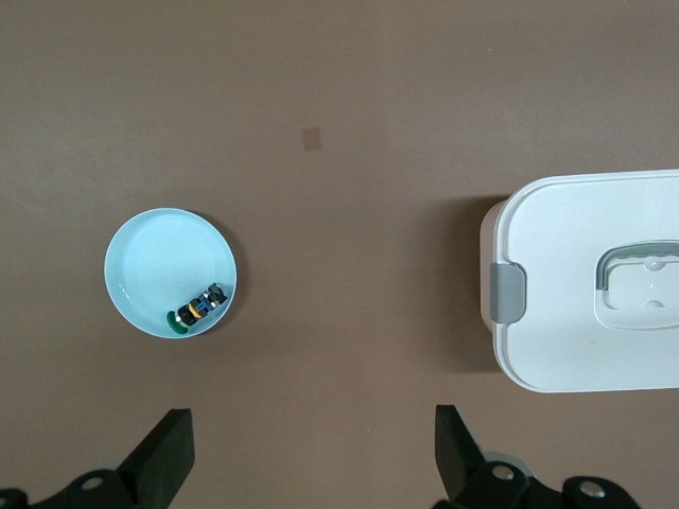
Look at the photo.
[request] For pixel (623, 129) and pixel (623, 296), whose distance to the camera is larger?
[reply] pixel (623, 129)
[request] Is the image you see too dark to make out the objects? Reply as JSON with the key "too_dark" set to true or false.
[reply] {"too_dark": false}
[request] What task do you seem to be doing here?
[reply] Possibly picking up or placing a small toy
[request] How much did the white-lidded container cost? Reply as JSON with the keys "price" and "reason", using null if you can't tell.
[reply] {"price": null, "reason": "The photo doesn't show what it cost."}
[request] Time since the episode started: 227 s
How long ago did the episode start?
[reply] 227 s ago
